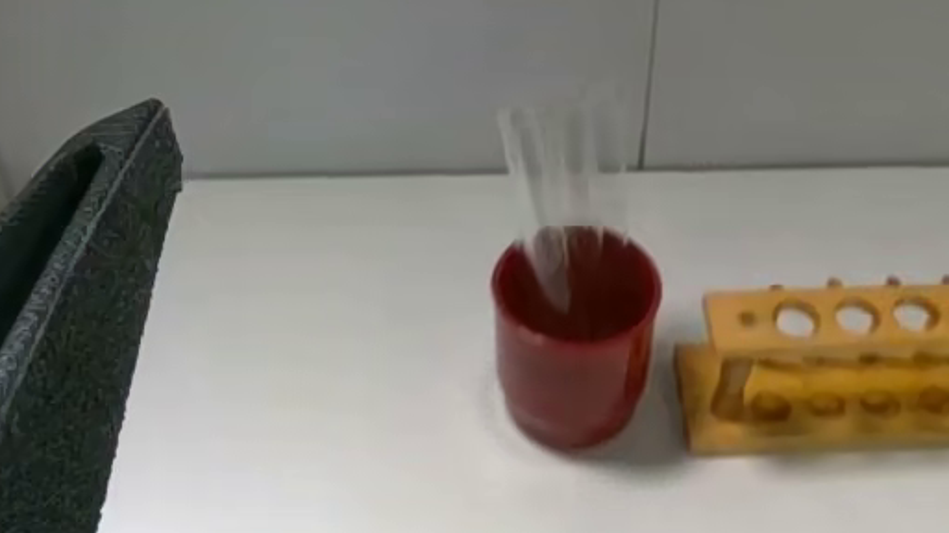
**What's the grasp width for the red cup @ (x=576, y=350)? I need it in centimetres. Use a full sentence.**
The red cup @ (x=576, y=350) is approximately 7.7 centimetres in width.

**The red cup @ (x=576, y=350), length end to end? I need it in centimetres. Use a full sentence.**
The longest side of the red cup @ (x=576, y=350) is approximately 10.9 centimetres.

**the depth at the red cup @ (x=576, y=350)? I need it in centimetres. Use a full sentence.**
Looking through the camera, the red cup @ (x=576, y=350) is about 54.7 centimetres away.

